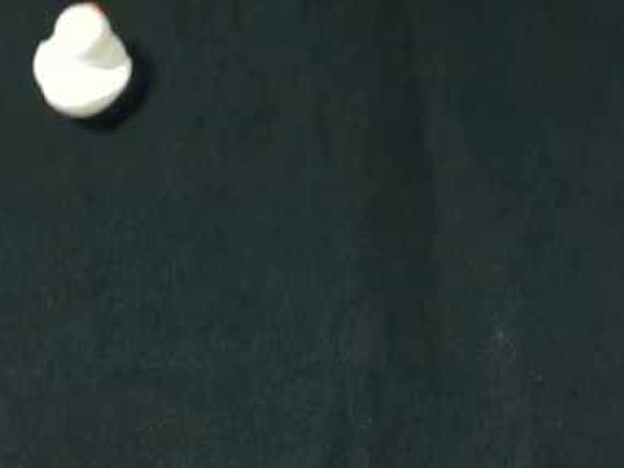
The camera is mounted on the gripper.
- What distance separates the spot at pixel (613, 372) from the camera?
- 47.2 centimetres
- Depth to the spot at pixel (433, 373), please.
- 46.2 centimetres
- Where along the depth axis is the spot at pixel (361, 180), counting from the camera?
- 48.9 centimetres
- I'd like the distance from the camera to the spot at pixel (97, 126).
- 48.3 centimetres
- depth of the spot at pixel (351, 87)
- 50.4 centimetres
